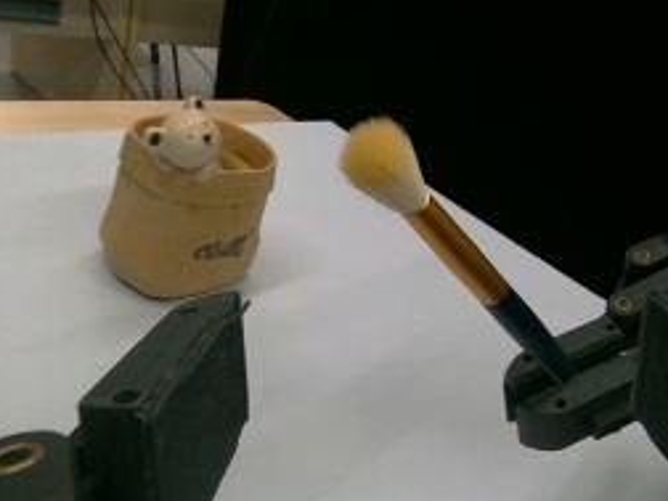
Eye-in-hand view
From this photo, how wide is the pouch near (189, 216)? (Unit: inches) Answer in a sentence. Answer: The width of the pouch near (189, 216) is 2.9 in.
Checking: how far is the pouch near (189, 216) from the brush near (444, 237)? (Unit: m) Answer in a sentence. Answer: The 3D distance between the pouch near (189, 216) and the brush near (444, 237) comes to 0.199 m.
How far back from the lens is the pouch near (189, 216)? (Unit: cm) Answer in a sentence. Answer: The z-distance from the camera to the pouch near (189, 216) is 28.0 cm.
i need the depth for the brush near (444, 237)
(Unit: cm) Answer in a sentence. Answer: In camera coordinates, the brush near (444, 237) has a depth of 11.3 cm.
